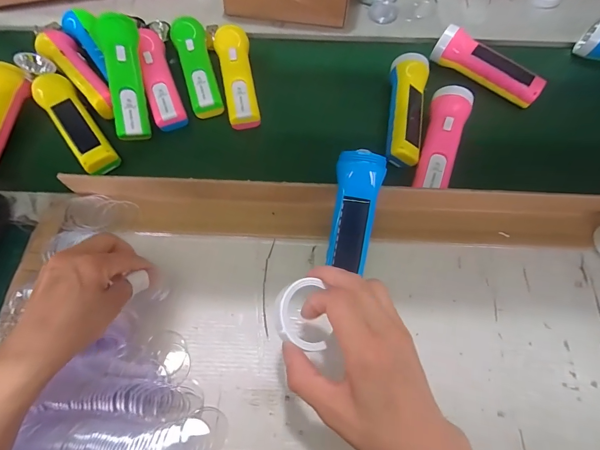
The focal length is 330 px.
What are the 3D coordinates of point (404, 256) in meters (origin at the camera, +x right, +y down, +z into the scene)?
(0.121, 0.037, 0.379)

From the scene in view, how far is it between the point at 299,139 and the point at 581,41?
0.453 meters

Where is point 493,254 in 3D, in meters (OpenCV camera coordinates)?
(0.226, 0.034, 0.384)

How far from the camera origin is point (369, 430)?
19.5 cm

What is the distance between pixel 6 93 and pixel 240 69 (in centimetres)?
31.6

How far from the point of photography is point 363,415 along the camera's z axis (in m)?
0.196

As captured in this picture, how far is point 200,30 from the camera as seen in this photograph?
0.492 metres

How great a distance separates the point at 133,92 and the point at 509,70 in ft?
1.719

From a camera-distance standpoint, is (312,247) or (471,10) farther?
(471,10)

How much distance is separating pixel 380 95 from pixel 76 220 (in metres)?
0.459

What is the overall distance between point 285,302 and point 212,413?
0.179 metres

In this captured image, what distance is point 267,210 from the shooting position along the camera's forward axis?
0.404 m

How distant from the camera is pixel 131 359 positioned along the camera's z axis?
13.45 inches

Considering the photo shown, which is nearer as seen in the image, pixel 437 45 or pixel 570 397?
pixel 570 397

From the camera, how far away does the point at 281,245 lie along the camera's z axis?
396mm

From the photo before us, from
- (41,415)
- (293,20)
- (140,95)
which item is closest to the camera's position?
(41,415)

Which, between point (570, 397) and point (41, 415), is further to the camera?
point (570, 397)

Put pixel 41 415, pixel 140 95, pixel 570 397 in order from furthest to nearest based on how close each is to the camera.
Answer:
pixel 140 95 > pixel 570 397 > pixel 41 415

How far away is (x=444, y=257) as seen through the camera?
0.383m

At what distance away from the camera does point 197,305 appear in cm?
36.8

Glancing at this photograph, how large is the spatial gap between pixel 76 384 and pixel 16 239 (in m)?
0.207

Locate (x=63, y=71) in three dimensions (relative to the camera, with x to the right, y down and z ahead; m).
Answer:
(-0.332, -0.215, 0.460)

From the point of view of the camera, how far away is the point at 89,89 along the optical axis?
1.483 ft
